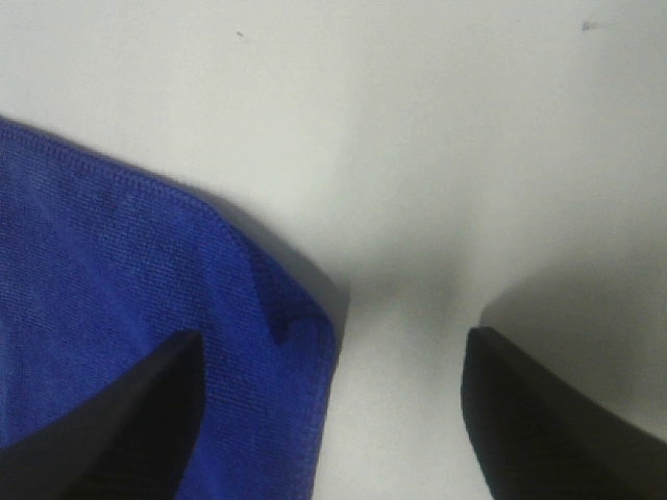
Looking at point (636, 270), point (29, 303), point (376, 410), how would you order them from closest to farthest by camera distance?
point (636, 270)
point (376, 410)
point (29, 303)

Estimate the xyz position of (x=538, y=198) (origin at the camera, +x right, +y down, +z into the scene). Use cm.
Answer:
(4.6, -0.7, 11.7)

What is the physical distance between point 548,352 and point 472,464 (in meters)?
0.035

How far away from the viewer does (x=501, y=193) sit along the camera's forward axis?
0.120m

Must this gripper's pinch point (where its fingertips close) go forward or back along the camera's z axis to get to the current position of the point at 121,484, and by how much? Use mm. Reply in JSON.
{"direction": "back", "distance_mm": 44}

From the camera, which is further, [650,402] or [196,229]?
[196,229]

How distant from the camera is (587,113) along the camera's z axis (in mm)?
110

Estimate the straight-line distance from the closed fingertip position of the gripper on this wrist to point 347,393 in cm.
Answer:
2.7

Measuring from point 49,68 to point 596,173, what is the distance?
164 millimetres

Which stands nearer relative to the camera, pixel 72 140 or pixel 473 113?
pixel 473 113

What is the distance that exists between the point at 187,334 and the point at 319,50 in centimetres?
7.6

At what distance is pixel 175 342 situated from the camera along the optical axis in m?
0.107

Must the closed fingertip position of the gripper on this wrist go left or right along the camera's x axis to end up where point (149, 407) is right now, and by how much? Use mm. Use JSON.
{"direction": "left", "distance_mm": 31}

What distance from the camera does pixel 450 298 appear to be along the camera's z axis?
128 millimetres

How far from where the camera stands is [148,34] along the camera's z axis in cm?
15.2

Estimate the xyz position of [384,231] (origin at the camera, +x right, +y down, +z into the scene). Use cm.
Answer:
(1.3, 0.0, 13.3)

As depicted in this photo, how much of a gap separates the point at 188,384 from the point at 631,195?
99mm

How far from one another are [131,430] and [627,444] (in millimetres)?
72

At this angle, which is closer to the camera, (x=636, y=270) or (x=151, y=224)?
(x=636, y=270)

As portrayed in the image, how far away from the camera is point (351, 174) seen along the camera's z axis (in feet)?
0.439

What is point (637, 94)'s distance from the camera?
10.6cm

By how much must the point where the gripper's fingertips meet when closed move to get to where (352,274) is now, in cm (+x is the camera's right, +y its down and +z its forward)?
(0.5, -2.0, 1.8)

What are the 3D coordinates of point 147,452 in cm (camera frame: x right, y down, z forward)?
(-3.1, 3.7, 8.8)

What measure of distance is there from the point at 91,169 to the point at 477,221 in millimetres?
116

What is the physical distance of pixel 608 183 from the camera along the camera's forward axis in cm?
11.1

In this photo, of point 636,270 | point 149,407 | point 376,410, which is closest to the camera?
point 149,407

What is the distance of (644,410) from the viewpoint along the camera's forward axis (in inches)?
4.51
